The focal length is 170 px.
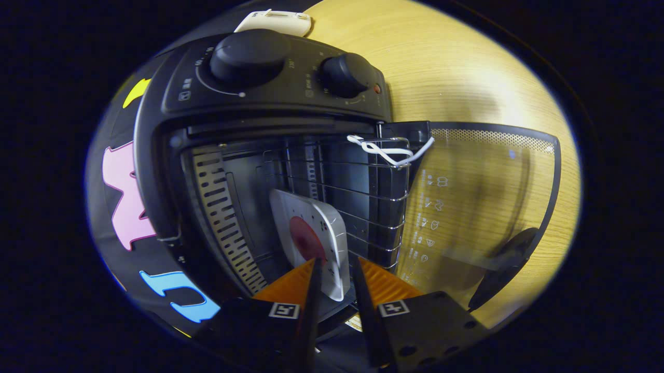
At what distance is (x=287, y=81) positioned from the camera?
6.5cm

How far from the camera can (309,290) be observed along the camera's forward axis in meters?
0.085

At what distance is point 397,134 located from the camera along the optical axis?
0.403 feet

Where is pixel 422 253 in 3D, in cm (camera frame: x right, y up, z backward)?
(9.8, -7.9, -16.4)

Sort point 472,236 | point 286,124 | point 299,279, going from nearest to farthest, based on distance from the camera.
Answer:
point 286,124
point 299,279
point 472,236

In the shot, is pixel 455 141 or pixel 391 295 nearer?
pixel 391 295

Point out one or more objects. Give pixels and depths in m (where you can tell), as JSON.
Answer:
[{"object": "white cord", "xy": [387, 154]}, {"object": "pale wooden table", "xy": [467, 67]}, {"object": "wire rack", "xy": [373, 207]}, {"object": "silver rectangular tray", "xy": [332, 233]}, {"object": "black toaster oven", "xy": [270, 103], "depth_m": 0.064}]

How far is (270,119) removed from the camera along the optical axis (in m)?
0.072

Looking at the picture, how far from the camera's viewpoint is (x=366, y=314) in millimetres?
62

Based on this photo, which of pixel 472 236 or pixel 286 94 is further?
pixel 472 236

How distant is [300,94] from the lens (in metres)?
0.072

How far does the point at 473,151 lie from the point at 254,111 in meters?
0.160

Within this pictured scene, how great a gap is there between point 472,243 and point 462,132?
123 mm

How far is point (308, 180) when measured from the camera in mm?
224

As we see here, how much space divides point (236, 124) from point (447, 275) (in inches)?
9.76

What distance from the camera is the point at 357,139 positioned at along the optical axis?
0.362ft

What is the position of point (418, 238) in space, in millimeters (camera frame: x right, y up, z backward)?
(89, -56, -164)

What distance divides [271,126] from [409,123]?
3.90 inches
